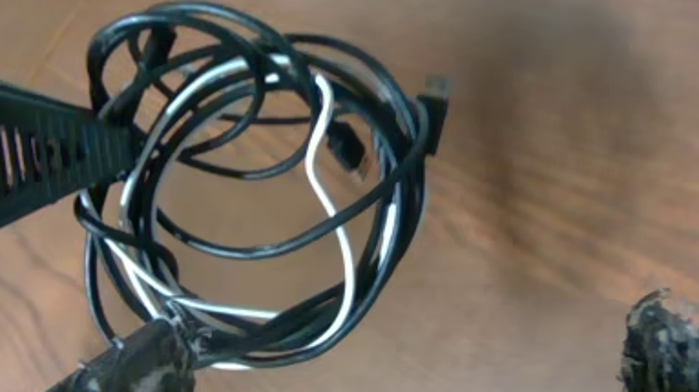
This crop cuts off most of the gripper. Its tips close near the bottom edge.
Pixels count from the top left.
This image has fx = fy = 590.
- what's the in-plane offset to the wooden side board located at (690, 4) from the tool tip's line
A rough figure will do.
- 19 centimetres right and 0 centimetres up
- Along the line the hand is pointing, how far ahead of the fingertips does the wooden side board located at (690, 4) lie? A rough figure will do.
- 31 centimetres
